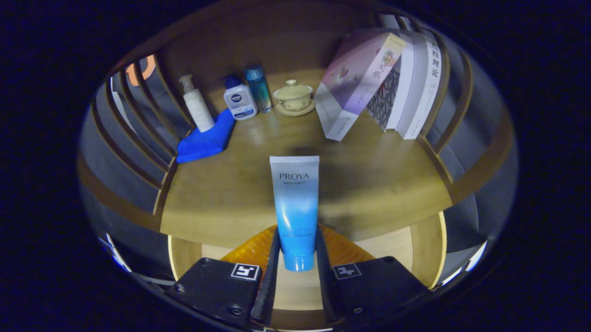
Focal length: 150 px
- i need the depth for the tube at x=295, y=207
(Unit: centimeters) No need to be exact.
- 12 centimeters
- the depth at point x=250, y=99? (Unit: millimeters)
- 279 millimeters
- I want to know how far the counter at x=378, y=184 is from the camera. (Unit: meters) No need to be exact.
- 0.19 meters
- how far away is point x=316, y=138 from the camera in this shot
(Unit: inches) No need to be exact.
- 10 inches
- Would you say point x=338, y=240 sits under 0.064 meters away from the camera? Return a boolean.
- false
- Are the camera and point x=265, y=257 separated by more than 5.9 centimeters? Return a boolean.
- true
